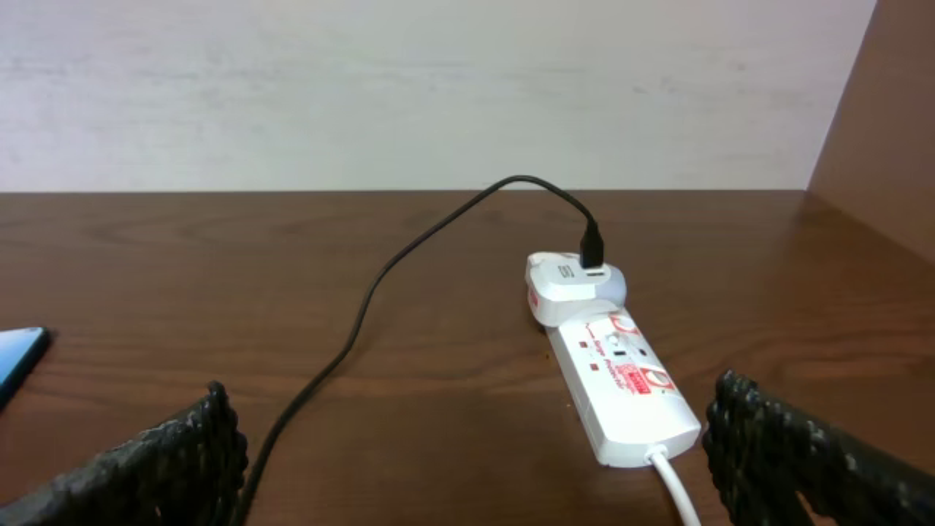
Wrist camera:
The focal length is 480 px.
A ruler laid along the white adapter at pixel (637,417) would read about 0.153 meters.
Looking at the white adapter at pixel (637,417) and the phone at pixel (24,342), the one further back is the phone.
